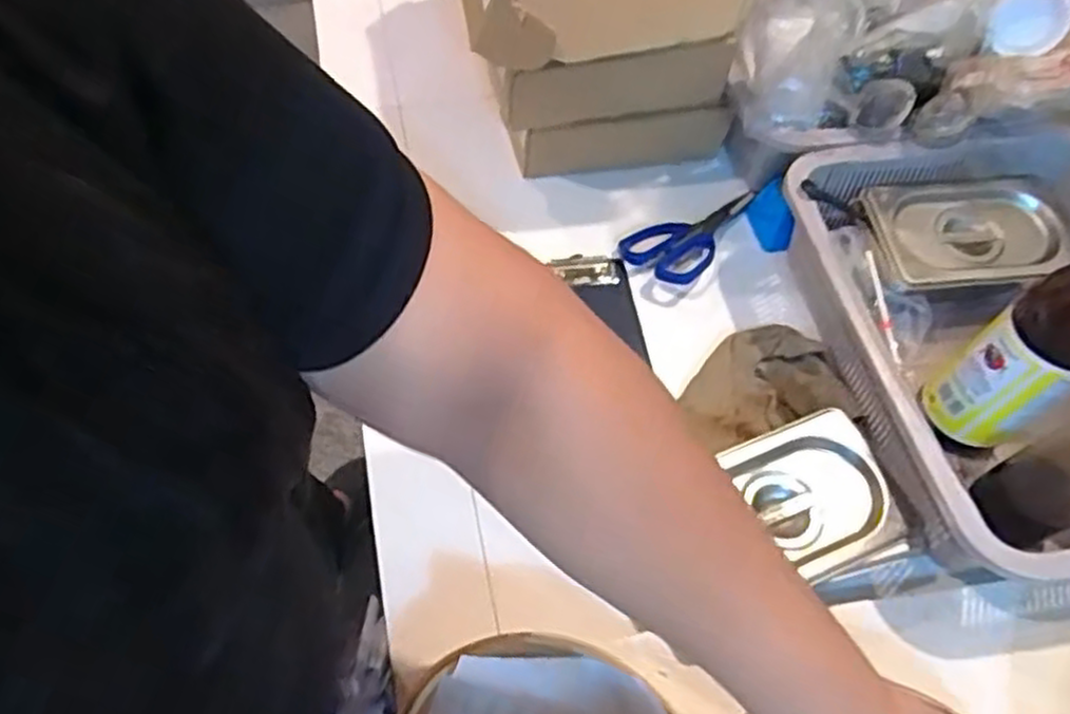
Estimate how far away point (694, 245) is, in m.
0.739
